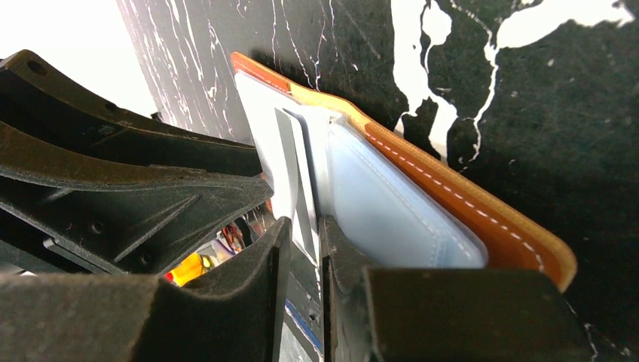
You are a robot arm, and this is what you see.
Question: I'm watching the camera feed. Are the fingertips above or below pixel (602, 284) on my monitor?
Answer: above

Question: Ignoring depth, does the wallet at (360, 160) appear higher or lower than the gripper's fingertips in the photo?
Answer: higher

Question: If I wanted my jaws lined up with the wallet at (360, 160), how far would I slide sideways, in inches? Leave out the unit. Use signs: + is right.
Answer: 0.8

